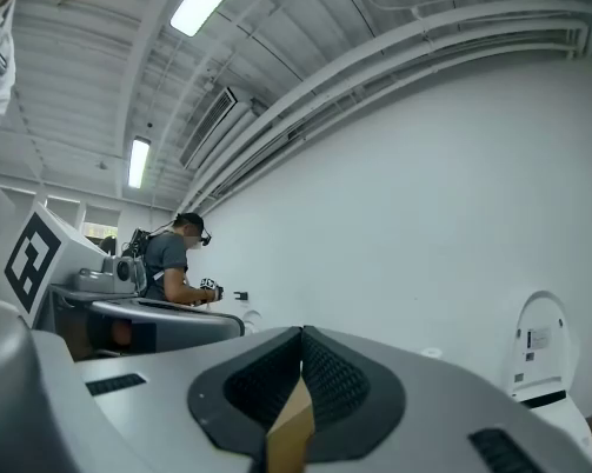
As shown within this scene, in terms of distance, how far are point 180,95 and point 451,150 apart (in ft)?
7.424

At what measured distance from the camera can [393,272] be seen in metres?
0.993

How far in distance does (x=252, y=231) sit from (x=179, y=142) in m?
1.514

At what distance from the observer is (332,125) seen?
5.077 ft

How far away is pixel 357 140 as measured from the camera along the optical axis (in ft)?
4.366

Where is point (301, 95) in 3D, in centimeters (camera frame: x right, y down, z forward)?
(3.4, -110.6, 119.2)

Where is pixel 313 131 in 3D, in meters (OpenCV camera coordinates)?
(0.158, -0.997, 1.538)

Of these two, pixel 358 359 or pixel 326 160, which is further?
pixel 326 160

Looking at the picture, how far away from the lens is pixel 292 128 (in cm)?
162.8

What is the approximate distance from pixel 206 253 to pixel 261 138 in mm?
2272

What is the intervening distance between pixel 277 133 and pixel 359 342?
1.836 m

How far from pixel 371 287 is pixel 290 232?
893 mm

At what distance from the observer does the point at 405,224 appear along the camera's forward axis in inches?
39.04

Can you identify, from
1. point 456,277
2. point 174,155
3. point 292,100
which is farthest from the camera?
point 174,155

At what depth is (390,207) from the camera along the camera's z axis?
1.076 m

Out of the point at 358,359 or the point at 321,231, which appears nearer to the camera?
the point at 358,359

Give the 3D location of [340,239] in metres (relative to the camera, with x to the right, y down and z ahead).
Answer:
(0.332, 0.021, 1.293)

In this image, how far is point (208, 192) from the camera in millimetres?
2558

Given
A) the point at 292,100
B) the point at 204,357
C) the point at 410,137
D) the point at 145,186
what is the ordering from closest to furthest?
the point at 204,357, the point at 410,137, the point at 292,100, the point at 145,186

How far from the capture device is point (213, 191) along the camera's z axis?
8.798 ft

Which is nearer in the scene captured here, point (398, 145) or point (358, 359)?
point (358, 359)

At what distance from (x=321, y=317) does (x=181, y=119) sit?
246.1 centimetres

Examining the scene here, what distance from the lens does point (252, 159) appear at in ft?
6.807
